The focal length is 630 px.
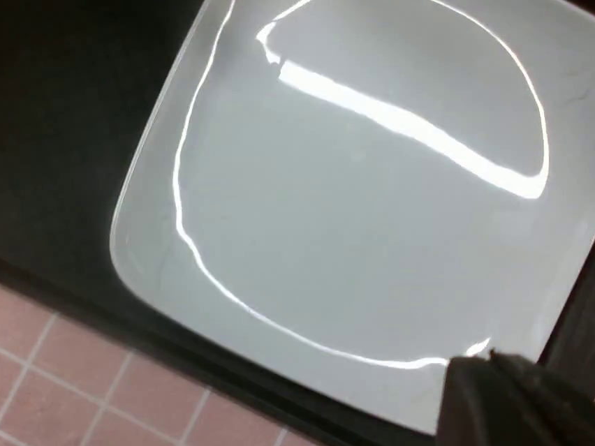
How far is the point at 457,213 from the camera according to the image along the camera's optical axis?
1.175 ft

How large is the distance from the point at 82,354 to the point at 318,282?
13.7cm

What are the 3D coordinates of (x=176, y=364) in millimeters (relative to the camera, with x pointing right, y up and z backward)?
(-66, -77, -339)

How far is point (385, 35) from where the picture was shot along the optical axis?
364mm

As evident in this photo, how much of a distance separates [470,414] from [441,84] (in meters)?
0.296

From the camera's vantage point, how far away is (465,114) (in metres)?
0.363

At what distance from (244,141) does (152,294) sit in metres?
0.099

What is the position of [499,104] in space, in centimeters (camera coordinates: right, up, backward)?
(11.2, 6.6, -36.5)

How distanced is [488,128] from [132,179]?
0.200 metres

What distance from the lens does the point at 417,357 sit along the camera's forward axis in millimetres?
348

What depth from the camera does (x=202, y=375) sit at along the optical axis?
0.338m

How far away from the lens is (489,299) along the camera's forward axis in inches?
13.91

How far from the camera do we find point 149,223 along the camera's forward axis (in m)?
0.337

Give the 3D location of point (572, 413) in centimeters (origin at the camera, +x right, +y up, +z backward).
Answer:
(4.0, -2.8, -9.4)

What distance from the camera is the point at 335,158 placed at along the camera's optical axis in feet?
1.171

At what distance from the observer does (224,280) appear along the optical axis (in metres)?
0.343

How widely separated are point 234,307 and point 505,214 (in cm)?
15.8

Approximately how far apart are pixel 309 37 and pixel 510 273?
0.172 metres
